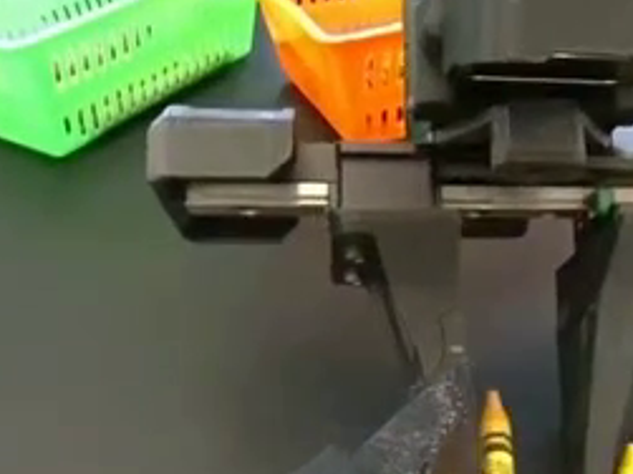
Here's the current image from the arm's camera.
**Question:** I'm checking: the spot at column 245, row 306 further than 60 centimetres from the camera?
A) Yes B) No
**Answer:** B

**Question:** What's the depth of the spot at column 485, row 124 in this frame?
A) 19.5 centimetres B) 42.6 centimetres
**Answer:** A

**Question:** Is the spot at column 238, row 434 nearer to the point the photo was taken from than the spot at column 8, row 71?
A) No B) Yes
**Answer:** B

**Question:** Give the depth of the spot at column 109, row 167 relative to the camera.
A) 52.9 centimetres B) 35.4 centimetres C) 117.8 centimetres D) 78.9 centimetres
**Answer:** B

